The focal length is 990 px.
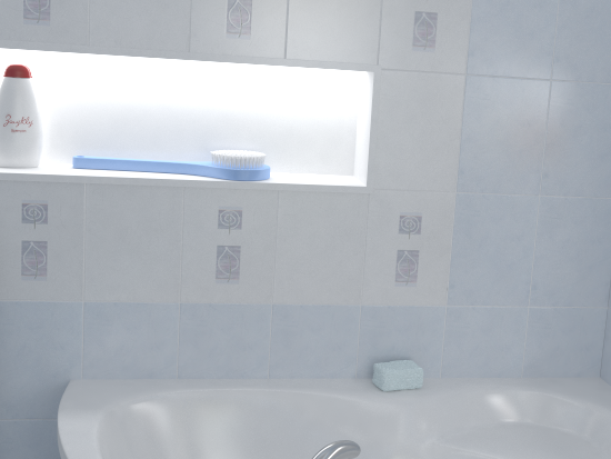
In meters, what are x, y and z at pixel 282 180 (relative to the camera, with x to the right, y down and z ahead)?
(-0.06, -0.14, 2.75)

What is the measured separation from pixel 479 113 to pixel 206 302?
93 cm

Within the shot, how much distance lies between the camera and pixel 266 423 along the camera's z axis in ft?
8.91

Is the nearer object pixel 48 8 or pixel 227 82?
pixel 48 8

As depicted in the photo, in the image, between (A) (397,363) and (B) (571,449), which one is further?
(A) (397,363)

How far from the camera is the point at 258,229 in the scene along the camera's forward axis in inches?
107

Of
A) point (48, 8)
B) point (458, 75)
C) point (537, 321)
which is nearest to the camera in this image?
point (48, 8)

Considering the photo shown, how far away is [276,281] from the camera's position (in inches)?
109

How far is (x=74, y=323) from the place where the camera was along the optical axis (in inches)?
107

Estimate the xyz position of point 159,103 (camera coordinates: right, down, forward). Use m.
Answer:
(-0.41, -0.35, 2.81)

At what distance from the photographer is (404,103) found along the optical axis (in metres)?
2.70

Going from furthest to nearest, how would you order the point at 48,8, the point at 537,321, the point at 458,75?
1. the point at 537,321
2. the point at 458,75
3. the point at 48,8

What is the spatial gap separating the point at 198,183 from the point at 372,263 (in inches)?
21.2

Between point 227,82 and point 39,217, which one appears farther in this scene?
point 227,82

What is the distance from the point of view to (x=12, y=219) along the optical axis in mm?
2631

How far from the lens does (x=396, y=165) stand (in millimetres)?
2736

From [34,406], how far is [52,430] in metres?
0.08

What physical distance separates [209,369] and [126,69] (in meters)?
0.87

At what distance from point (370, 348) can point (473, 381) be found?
32 centimetres

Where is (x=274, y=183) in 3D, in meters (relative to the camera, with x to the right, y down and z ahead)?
(-0.08, -0.12, 2.70)

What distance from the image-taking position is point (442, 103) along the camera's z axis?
2.72m

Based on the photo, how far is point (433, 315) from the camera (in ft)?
9.32

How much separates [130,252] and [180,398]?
0.41 metres
